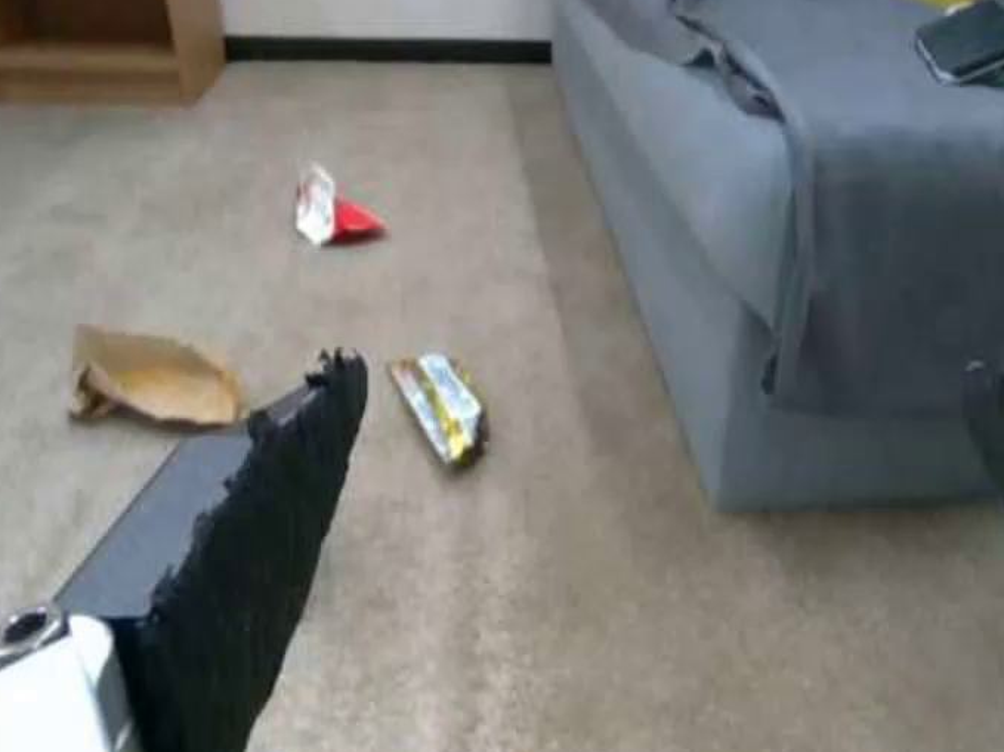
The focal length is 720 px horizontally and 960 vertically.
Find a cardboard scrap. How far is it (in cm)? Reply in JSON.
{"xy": [154, 377], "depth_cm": 74.5}
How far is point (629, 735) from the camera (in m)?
0.538
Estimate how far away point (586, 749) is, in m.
0.526
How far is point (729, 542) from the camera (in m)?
0.690
